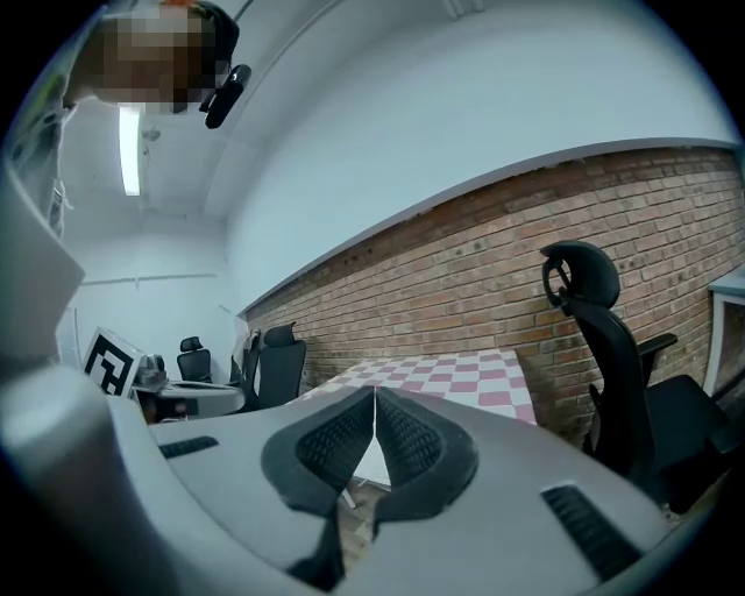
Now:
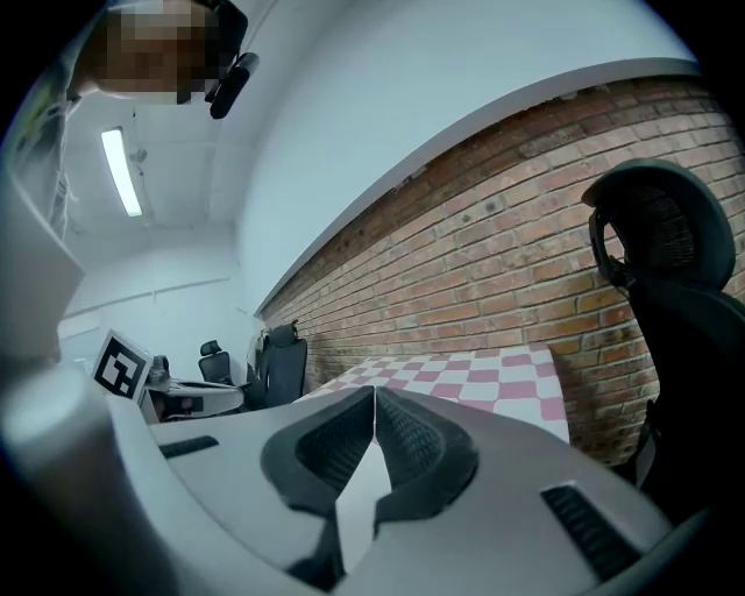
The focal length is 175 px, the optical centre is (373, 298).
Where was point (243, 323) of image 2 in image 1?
[226, 321]
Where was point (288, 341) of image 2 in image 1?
[285, 342]
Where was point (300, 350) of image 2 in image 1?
[299, 351]
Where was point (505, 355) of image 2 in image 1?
[482, 355]
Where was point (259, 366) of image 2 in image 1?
[245, 365]
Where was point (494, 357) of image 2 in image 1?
[473, 357]
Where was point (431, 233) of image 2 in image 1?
[430, 260]
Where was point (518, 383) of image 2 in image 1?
[492, 371]
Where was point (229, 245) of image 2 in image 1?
[220, 241]
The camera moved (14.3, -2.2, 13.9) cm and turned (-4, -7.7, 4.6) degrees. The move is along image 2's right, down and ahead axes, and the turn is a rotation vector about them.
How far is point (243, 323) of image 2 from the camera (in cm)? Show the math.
In image 1: (226, 321)
Lens distortion: too large to triangulate
Depth ~ 241.0 cm
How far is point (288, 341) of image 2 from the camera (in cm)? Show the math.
In image 1: (285, 342)
Lens distortion: small
With the camera's turn undone = (285, 342) rotated by (4, 7.7, -4.6) degrees = (317, 333)
Parallax in x = 317 - 288 = 29 px
Pixels from centre = 317 - 373 = -56 px
Depth = (focal length * move right - pixels from centre * move ahead) / parallax = (175 * 14.3 - (-56) * 13.9) / 29 = (2502.5 - (-778.4)) / 29 = 3280.9 / 29 = 113.1 cm
